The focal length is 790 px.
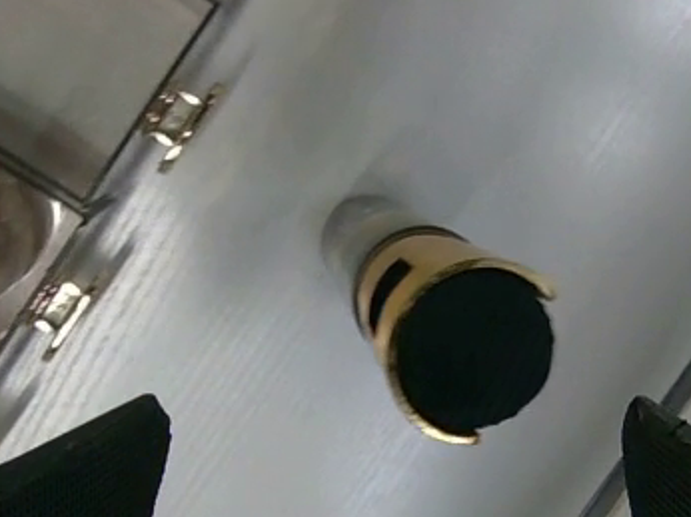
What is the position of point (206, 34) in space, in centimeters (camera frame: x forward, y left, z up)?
(31.9, 5.3, 8.6)

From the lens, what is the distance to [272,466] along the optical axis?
0.351 metres

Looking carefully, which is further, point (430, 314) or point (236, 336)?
point (236, 336)

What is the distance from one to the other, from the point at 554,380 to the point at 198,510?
0.569 ft

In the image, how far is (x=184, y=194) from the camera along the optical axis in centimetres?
32.8

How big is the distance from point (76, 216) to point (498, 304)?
208 mm

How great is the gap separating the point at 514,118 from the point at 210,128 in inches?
5.00

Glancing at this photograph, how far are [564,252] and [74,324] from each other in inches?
8.35

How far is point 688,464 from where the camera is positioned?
107 millimetres

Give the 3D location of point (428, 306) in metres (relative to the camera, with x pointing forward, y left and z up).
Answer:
(0.170, -0.018, -0.011)

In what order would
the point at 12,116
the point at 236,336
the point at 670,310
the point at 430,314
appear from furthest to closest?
the point at 670,310
the point at 236,336
the point at 12,116
the point at 430,314

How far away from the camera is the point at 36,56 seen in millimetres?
313

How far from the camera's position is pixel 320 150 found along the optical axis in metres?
0.331

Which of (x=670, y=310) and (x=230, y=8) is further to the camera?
(x=670, y=310)

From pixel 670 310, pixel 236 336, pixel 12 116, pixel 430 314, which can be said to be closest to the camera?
pixel 430 314

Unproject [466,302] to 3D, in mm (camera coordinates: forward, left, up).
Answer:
(171, -27, -10)

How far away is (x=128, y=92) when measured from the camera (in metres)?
0.319

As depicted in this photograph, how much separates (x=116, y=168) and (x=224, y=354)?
87mm

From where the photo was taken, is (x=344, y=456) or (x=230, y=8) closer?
(x=230, y=8)

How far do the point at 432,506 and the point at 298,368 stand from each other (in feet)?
0.311

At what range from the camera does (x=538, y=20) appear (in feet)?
1.090

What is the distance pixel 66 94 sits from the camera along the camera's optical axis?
31.7cm

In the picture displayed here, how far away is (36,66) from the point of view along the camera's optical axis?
1.030ft
